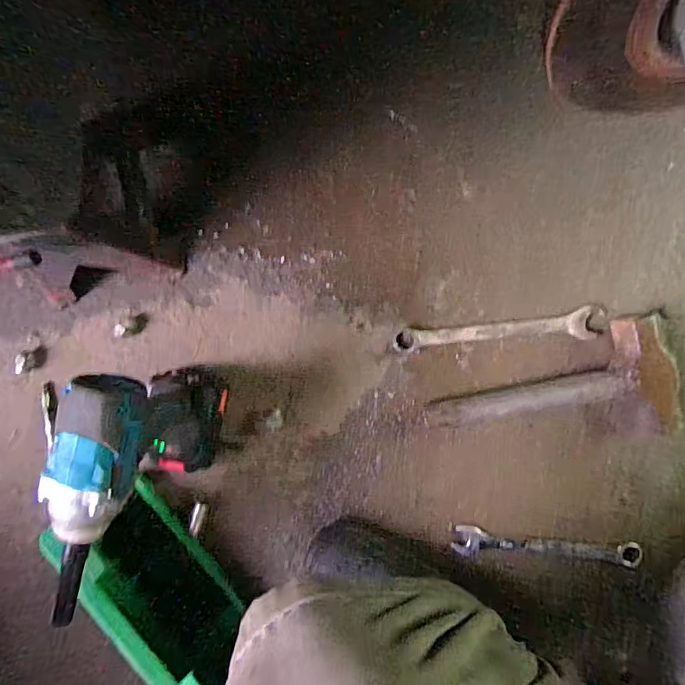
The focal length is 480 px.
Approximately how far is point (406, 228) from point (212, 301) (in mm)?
246

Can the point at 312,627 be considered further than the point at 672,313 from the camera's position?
No

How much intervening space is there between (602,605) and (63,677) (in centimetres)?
55.9

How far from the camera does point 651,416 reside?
498 millimetres

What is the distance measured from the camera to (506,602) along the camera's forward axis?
0.55 m

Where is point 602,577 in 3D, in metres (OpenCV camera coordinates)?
(0.291, 0.263, 0.540)

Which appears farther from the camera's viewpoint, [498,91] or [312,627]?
[498,91]

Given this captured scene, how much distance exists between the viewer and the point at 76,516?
0.37 metres

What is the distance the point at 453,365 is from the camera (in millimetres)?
553

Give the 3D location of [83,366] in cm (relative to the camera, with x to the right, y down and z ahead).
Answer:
(-32.3, 3.0, 60.2)

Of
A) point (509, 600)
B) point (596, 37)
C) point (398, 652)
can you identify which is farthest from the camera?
point (509, 600)

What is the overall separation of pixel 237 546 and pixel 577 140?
0.60m

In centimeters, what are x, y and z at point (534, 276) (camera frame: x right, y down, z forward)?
(21.6, -7.5, 54.4)

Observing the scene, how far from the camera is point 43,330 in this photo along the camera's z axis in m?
0.60

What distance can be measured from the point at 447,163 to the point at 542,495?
1.288 feet

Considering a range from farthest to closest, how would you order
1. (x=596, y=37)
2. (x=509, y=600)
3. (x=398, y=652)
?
(x=509, y=600)
(x=596, y=37)
(x=398, y=652)

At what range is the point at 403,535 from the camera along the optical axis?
0.56 metres

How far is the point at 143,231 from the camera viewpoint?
55.6 cm

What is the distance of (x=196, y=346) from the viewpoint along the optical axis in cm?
58.7

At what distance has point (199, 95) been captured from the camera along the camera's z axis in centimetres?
53.1

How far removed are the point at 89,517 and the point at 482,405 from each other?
15.07 inches

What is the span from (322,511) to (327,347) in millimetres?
198
